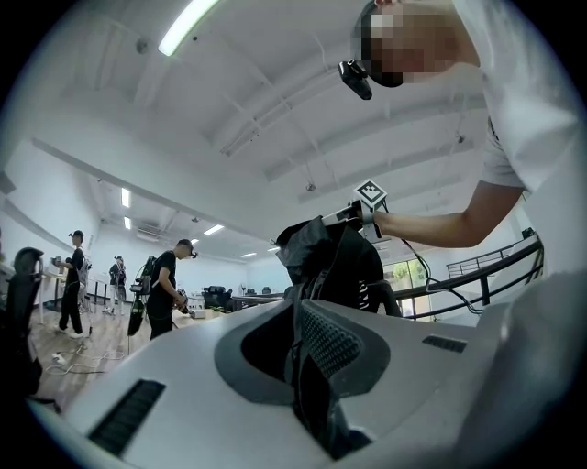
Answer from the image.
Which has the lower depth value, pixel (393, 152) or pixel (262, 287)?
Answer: pixel (393, 152)
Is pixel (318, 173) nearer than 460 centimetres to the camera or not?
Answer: yes
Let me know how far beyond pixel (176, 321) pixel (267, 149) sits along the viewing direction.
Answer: 137 centimetres
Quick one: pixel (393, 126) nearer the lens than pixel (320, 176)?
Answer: yes
